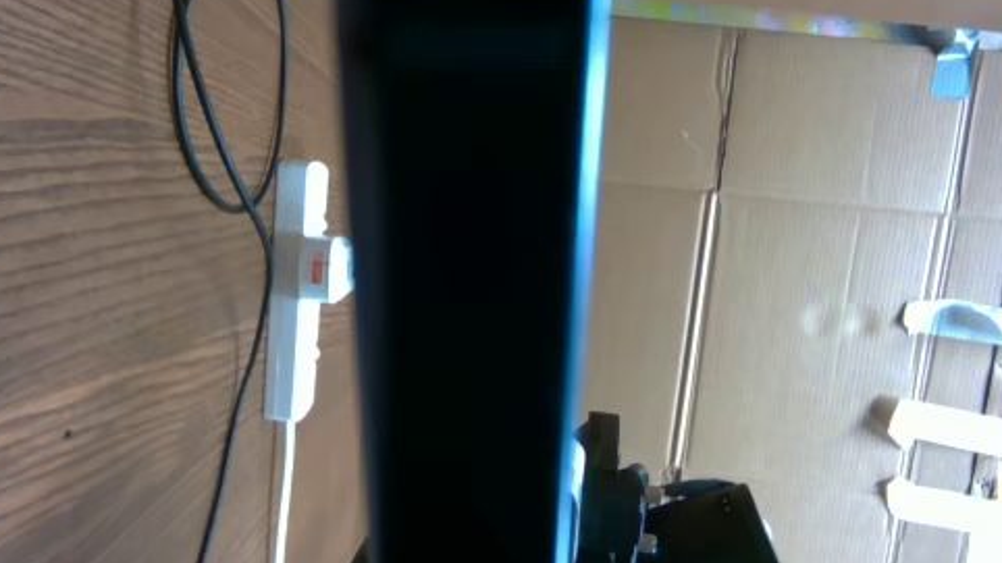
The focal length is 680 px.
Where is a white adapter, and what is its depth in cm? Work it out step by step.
Location: (312, 256)
Opposite edges: (303, 419), (319, 162)
Apparent size = √((319 - 303)² + (419 - 162)²) = 257 px
True size ≈ 20.8 cm
Distance = focal length × true size / apparent size = 680 × 20.8 / 257 = 55.0 cm
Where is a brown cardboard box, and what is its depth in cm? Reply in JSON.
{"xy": [853, 206], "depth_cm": 87.3}
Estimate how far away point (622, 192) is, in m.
0.898
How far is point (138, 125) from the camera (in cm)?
32.0
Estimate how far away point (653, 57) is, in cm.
87.6
